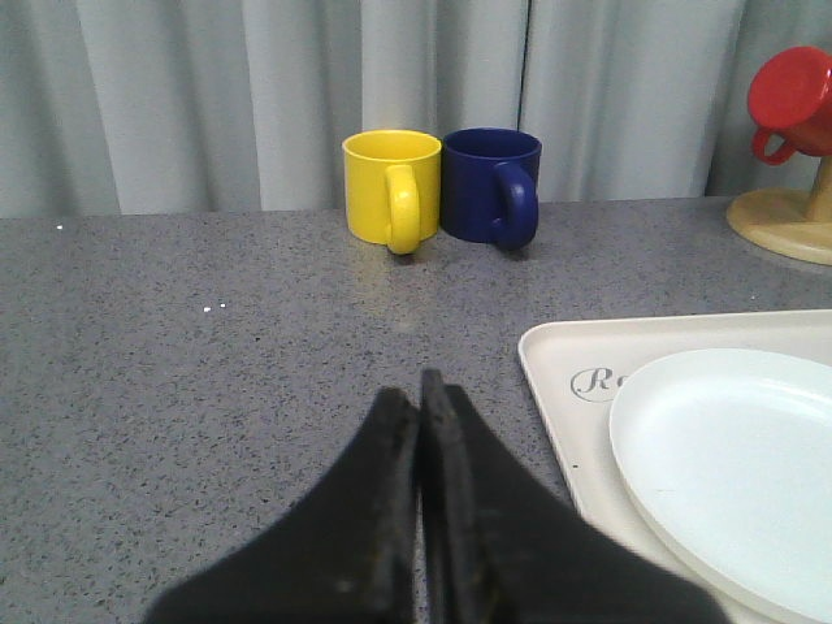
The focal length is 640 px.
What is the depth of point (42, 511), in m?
0.319
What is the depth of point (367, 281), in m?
0.519
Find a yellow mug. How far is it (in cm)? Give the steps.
Position in the image: (391, 165)
Edge pixels: (346, 191), (438, 191)
Size in the image = 438 - 346 = 92 px
Actual size: about 8.3 cm
Distance = focal length * actual size / size in the image = 640 * 8.3 / 92 = 57.7 cm
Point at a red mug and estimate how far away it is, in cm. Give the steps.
Position in the image: (789, 94)
Edge pixels: (789, 48), (789, 156)
Size in the image = 156 - 48 = 108 px
Actual size: about 8.8 cm
Distance = focal length * actual size / size in the image = 640 * 8.8 / 108 = 52.1 cm
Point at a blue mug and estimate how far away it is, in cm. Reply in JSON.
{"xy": [489, 163], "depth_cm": 53.5}
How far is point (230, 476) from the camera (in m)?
0.337
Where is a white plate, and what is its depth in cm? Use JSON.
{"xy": [720, 432], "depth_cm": 36.3}
